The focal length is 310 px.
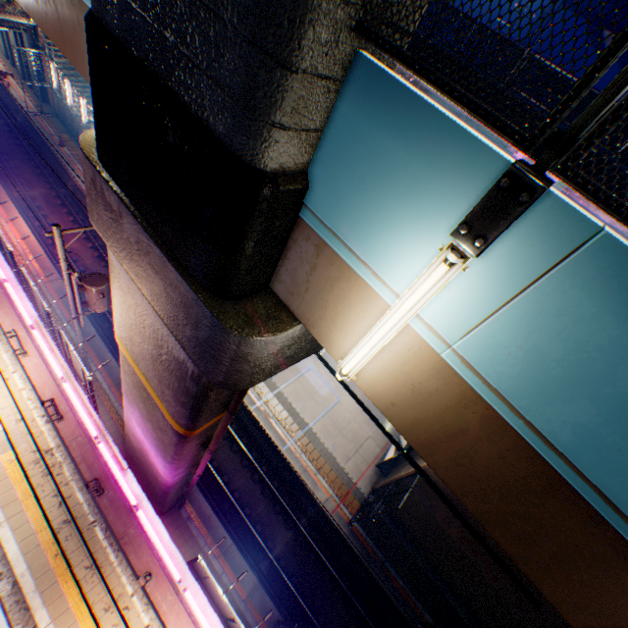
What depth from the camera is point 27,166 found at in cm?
2542

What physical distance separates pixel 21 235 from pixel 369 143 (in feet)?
86.3

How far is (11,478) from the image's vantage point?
877cm

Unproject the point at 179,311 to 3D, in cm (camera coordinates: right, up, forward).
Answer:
(-180, 3, 418)

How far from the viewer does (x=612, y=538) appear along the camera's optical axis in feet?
7.86

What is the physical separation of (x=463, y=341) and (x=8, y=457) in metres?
12.5

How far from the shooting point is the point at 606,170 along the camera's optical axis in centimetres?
1170

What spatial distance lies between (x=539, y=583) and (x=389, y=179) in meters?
3.97

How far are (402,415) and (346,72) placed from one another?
125 inches

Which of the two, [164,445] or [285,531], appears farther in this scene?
[285,531]

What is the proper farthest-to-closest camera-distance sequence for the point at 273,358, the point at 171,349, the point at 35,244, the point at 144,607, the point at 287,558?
the point at 35,244, the point at 287,558, the point at 144,607, the point at 171,349, the point at 273,358

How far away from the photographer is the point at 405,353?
3.05 metres

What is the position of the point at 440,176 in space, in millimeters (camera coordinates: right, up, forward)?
(907, 991, 2258)

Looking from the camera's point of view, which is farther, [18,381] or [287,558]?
[287,558]

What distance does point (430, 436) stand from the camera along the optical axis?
10.5 ft

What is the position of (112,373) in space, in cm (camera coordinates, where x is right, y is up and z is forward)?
(-1105, -325, 1720)

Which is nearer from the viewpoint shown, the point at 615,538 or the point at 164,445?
the point at 615,538

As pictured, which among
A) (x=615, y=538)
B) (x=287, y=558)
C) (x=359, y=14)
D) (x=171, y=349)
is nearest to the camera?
(x=359, y=14)

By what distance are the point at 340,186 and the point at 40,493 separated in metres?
11.7

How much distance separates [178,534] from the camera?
1415cm

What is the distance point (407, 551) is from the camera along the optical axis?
57.7ft

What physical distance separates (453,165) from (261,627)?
18.5 meters

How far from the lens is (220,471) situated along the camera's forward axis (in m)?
17.5
